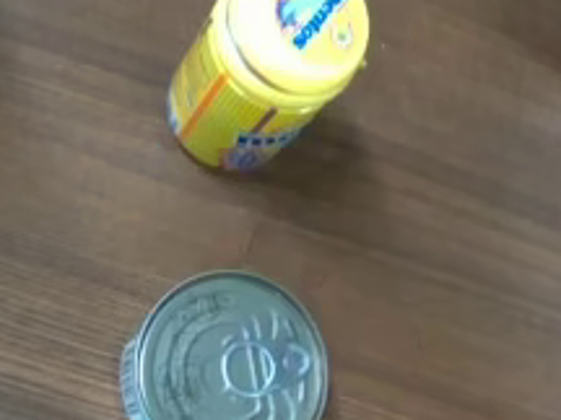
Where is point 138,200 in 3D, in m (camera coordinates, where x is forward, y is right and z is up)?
(0.354, -0.060, 0.004)

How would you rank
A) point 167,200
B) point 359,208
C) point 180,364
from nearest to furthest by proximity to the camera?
point 180,364 < point 167,200 < point 359,208

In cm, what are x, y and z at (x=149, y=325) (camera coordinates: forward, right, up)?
(30.7, -4.8, -4.2)

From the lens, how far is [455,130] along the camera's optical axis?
42.3 cm

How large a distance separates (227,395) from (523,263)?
177 millimetres

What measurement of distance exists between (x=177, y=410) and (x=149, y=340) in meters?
0.03

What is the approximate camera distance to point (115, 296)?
33.8 centimetres

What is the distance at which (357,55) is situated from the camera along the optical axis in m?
0.30

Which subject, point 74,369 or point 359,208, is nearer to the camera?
point 74,369

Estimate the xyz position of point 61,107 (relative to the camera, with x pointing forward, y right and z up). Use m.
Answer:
(0.354, -0.094, 0.044)

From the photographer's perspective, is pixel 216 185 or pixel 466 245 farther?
pixel 466 245

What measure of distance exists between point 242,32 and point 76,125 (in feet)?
0.34

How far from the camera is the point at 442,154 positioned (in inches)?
16.36

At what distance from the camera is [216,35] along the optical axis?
0.30m

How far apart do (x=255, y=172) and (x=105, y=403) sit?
12.0 centimetres

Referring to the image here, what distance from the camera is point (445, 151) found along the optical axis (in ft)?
1.37

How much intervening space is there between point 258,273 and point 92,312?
73 millimetres

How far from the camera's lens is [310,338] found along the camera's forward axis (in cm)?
32.5

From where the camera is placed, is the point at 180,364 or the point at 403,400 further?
the point at 403,400

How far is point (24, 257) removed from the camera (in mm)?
330

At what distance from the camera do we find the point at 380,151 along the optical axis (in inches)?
15.88

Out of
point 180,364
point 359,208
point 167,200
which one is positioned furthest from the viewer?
point 359,208
